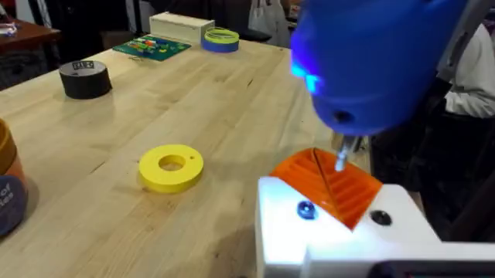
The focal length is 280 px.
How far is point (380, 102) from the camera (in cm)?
8.5
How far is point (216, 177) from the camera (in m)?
0.408
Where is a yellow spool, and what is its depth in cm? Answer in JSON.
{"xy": [171, 167], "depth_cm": 41.4}
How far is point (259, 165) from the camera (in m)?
0.440
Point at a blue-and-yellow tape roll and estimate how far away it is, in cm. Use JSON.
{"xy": [220, 38], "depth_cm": 87.0}
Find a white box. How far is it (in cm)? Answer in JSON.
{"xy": [182, 28], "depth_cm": 90.6}
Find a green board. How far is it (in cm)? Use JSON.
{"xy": [151, 46], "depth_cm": 82.7}
